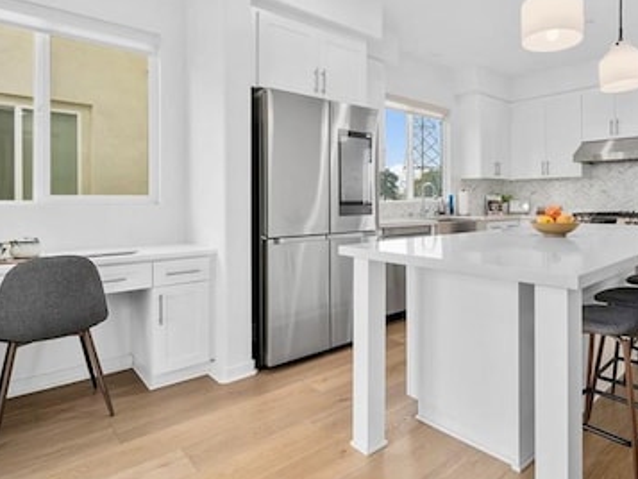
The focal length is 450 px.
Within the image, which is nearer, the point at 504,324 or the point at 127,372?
the point at 504,324

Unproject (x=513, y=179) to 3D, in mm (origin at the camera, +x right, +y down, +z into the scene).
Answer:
(2687, -820, 5634)

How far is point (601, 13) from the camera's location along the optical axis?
3.37m

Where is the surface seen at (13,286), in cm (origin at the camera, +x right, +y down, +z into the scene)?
(-137, 20, 250)

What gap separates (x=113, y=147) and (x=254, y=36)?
128 centimetres

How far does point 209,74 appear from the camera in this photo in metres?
3.14

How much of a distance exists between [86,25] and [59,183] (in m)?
1.05

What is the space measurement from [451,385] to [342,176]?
180cm

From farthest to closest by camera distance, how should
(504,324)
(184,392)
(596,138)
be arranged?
(596,138) > (184,392) > (504,324)

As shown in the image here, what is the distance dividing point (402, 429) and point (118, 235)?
232cm

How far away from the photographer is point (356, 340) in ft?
6.86

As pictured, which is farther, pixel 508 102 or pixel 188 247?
pixel 508 102

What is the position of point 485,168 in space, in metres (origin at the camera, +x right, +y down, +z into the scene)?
(2.10, -0.89, 5.22)

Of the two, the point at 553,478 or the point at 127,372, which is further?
the point at 127,372

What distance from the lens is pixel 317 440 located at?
2265 millimetres

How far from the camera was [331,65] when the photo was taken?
3520 millimetres

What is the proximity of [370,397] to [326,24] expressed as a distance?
8.98ft

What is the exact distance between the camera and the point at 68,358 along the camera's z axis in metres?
3.29

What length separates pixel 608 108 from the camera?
4419 mm

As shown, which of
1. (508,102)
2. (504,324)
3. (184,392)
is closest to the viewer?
(504,324)

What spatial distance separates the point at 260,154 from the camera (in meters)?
3.12

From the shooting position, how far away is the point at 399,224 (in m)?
4.11

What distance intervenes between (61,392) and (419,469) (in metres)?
2.28
